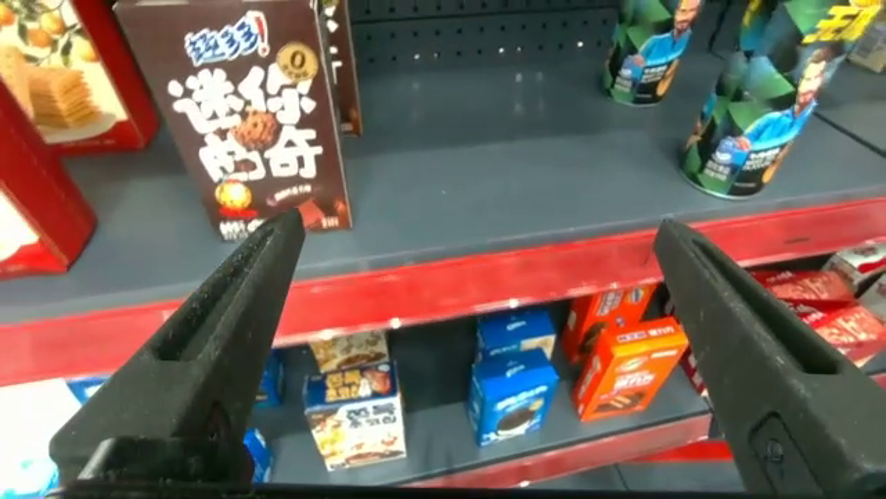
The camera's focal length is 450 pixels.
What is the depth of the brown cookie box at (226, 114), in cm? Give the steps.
Actual span ~ 9.4 cm
Edge pixels: (166, 122), (334, 101)
Span in the image = sqrt((334 - 166)**2 + (122 - 101)**2) = 169 px
Depth = focal length * actual span / span in the image = 450 * 9.4 / 169 = 25.0 cm
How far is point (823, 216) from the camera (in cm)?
35.2
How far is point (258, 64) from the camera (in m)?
0.24
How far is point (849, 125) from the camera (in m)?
0.44
